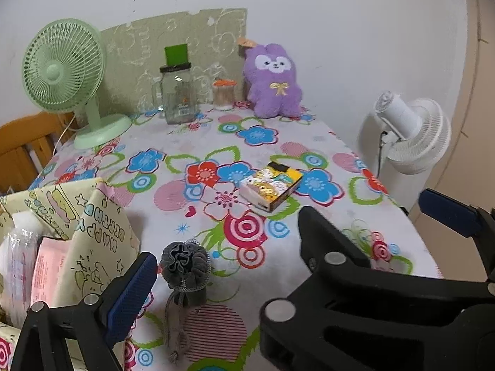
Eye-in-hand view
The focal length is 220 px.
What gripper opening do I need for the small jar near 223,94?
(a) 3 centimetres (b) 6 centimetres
b

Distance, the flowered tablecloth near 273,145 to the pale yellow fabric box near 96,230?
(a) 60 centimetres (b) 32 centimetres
b

